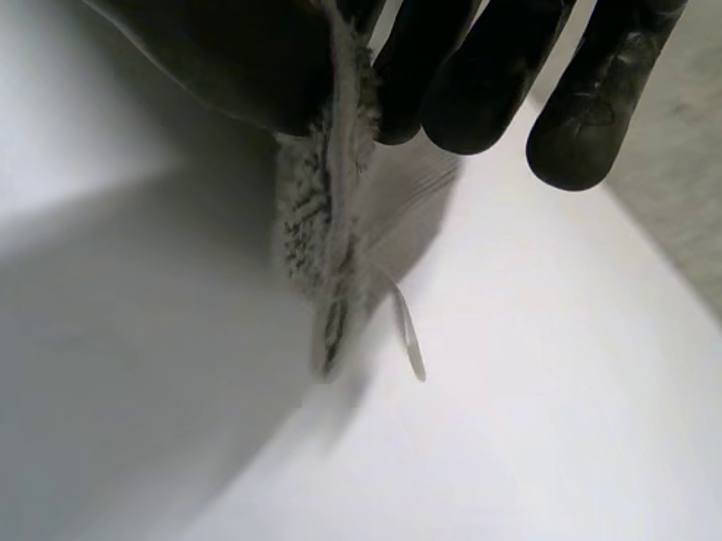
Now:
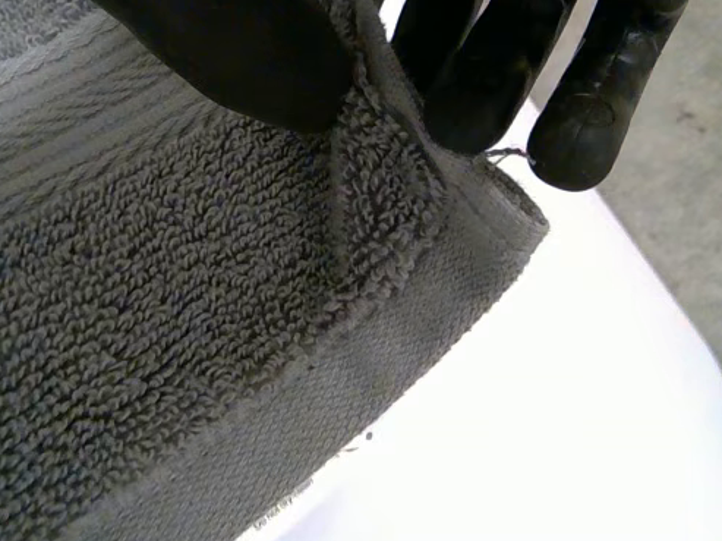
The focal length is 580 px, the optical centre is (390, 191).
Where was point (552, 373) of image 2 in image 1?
[605, 348]
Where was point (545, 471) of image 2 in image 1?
[618, 433]
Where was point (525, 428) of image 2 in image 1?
[596, 397]
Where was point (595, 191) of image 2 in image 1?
[601, 184]
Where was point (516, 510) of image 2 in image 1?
[604, 467]
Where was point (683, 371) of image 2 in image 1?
[701, 342]
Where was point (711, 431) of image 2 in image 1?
out of view
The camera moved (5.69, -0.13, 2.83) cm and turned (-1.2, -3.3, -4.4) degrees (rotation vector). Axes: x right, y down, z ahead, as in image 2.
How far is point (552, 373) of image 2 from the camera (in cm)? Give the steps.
Same point in image 1: (605, 348)
Lens distortion: small
Without the rotation = (605, 348) rotated by (1.2, 3.3, 4.4) degrees = (630, 356)
Shift in x = 630 - 552 = 78 px
Pixels from centre = 630 - 390 = 240 px
Depth = (focal length * move right - pixels from centre * move ahead) / shift = (580 * 5.69 - 240 * 2.83) / 78 = (3300.2 - 679.2) / 78 = 2621 / 78 = 33.6 cm
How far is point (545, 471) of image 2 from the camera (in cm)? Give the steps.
Same point in image 1: (618, 433)
Lens distortion: small
Without the rotation = (618, 433) rotated by (1.2, 3.3, 4.4) degrees = (636, 443)
Shift in x = 636 - 545 = 91 px
Pixels from centre = 636 - 390 = 246 px
Depth = (focal length * move right - pixels from centre * move ahead) / shift = (580 * 5.69 - 246 * 2.83) / 91 = (3300.2 - 696.18) / 91 = 2604.02 / 91 = 28.6 cm
